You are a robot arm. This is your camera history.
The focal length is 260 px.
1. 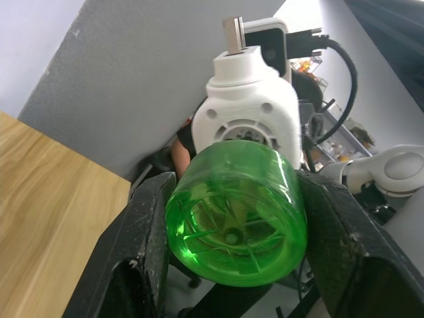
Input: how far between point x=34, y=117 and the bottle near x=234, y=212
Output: 79.4 centimetres
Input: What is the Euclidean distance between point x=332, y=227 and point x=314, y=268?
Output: 1.7 centimetres
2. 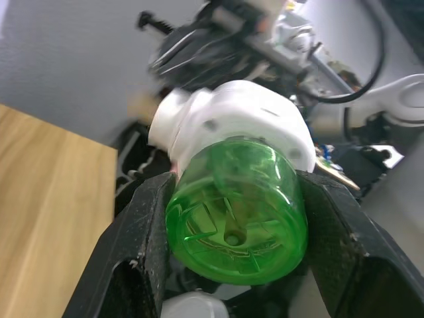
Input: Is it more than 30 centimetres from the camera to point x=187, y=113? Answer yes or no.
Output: no
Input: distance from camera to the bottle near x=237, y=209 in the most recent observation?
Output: 7.7 centimetres
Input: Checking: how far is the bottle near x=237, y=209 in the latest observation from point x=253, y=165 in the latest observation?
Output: 1.5 centimetres
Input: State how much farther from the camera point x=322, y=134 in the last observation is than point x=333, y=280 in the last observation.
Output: 26.4 centimetres
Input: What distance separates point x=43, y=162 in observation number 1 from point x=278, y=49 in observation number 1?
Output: 44.8 centimetres
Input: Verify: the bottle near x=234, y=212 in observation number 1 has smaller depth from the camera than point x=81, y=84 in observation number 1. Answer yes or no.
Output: yes
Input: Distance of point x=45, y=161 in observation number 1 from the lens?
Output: 46.9 centimetres
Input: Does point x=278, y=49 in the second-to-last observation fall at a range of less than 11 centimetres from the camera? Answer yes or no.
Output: no
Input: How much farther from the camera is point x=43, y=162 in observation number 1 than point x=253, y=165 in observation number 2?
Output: 38.1 centimetres
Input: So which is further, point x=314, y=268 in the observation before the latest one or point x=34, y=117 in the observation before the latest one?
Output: point x=34, y=117 in the observation before the latest one
